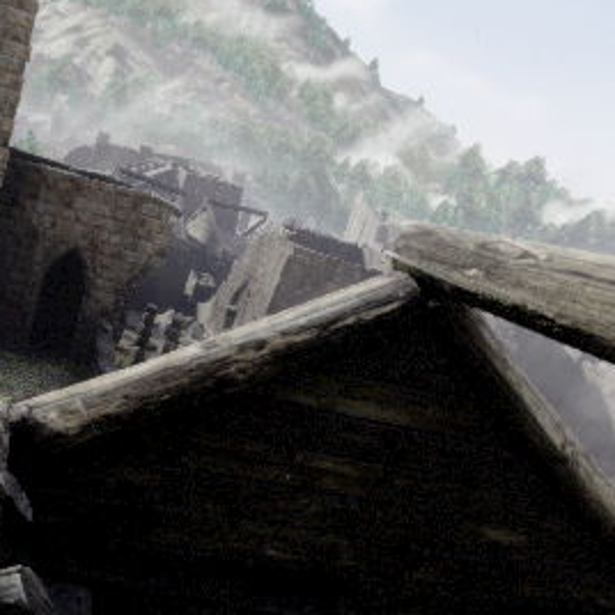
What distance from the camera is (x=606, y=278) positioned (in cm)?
348

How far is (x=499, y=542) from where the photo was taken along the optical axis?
5941 millimetres

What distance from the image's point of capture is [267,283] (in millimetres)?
35515

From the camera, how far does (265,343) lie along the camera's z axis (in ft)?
15.7

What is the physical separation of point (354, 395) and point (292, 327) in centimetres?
74

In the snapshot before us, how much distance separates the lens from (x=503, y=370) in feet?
17.8

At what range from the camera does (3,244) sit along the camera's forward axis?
75.9 feet

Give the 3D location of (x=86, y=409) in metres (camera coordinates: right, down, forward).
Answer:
(-1.40, 0.65, 4.41)

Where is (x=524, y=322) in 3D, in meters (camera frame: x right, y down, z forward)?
(1.07, 0.10, 4.02)

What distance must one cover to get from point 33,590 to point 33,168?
22.3 metres

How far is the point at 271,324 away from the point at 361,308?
0.59m

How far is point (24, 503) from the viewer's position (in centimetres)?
350

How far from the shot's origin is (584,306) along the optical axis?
3.50m

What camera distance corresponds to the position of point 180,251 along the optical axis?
162 ft

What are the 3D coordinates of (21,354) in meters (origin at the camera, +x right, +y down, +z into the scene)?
(-9.72, 1.60, 23.59)

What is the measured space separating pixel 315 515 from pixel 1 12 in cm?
2005
